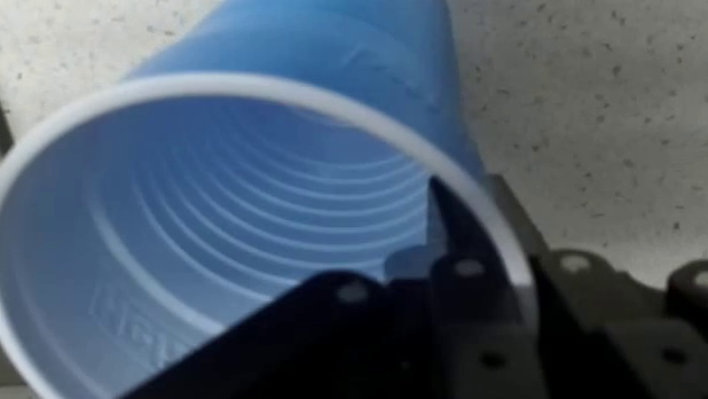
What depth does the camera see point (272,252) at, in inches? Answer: 7.9 in
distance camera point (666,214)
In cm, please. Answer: 30.5 cm
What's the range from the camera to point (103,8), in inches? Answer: 10.4 in
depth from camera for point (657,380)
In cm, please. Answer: 9.5 cm
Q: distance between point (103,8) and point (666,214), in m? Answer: 0.208 m
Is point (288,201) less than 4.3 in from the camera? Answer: No
